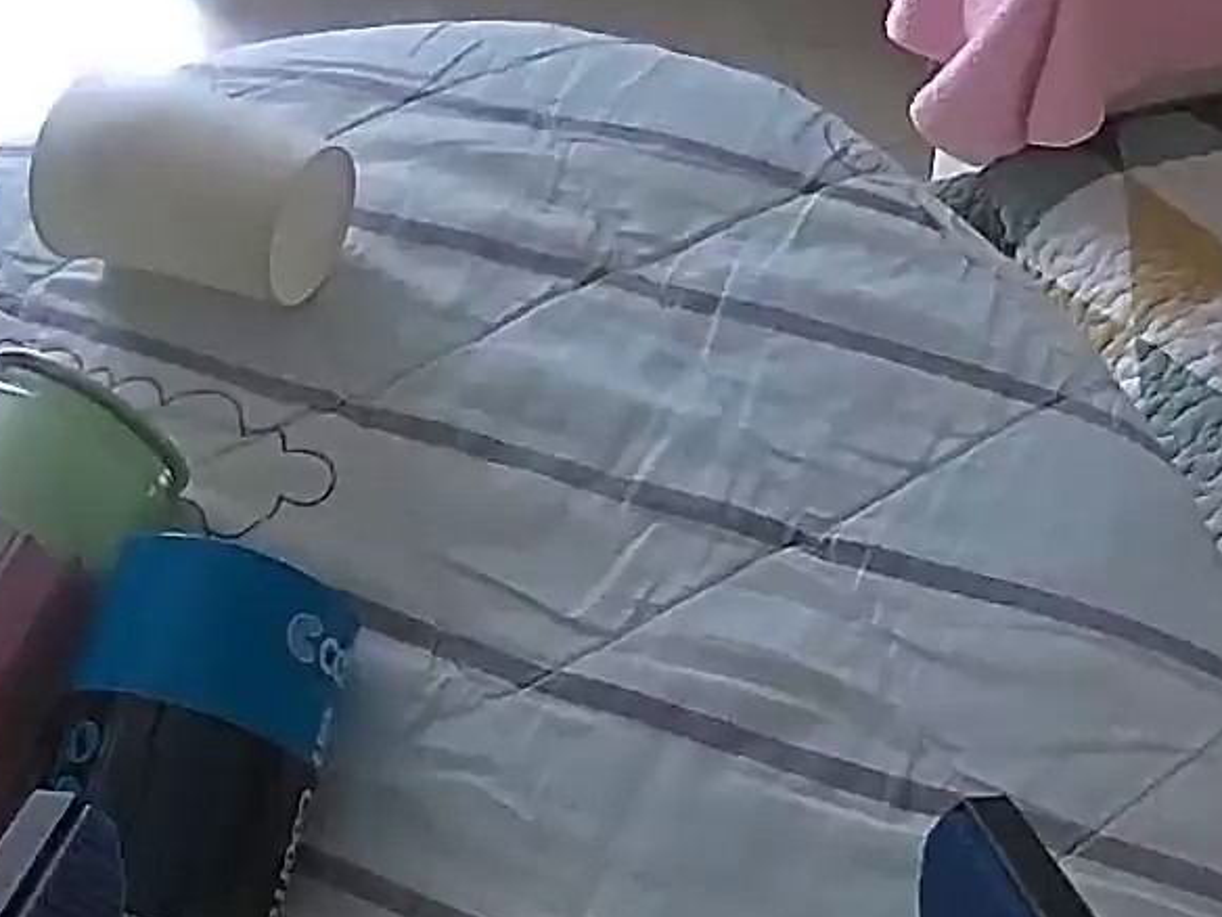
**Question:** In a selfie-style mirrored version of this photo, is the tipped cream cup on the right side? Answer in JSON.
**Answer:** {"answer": "yes"}

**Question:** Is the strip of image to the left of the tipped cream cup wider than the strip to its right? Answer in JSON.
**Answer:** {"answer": "no"}

